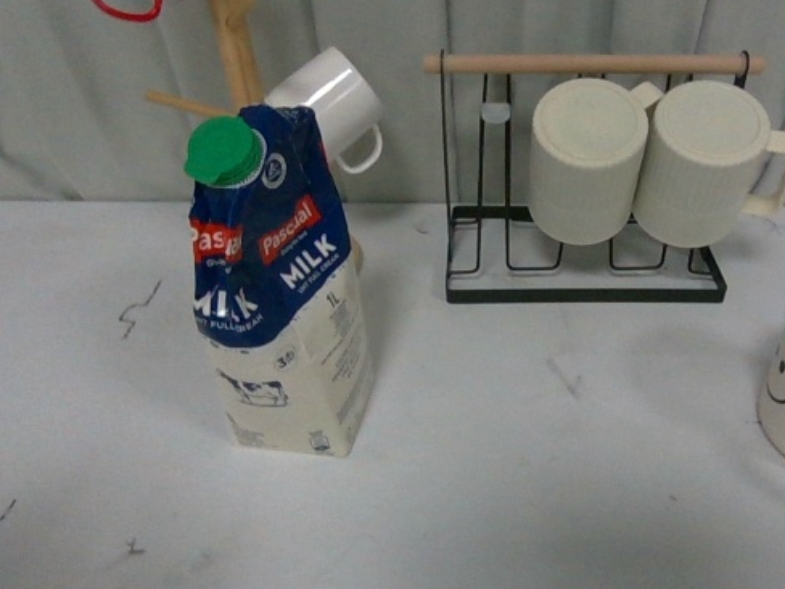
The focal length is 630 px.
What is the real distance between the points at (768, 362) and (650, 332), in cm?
11.1
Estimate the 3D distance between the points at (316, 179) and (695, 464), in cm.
28.4
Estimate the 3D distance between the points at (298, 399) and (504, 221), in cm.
23.0
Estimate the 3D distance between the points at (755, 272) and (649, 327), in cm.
11.8
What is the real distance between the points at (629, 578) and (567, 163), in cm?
24.6
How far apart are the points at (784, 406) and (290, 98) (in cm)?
39.4
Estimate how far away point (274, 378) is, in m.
0.33
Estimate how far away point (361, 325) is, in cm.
39.1
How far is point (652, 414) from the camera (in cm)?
43.4
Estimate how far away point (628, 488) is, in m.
0.40
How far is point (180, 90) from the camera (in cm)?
53.1
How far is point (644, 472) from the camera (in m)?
0.40
